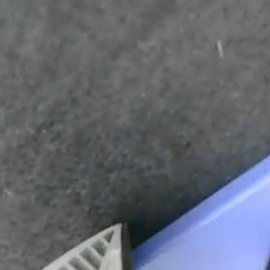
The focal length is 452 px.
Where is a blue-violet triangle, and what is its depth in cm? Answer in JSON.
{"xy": [216, 269], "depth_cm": 11.2}
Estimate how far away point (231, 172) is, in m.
0.112
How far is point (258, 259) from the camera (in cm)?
11.1
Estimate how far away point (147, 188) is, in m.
0.114
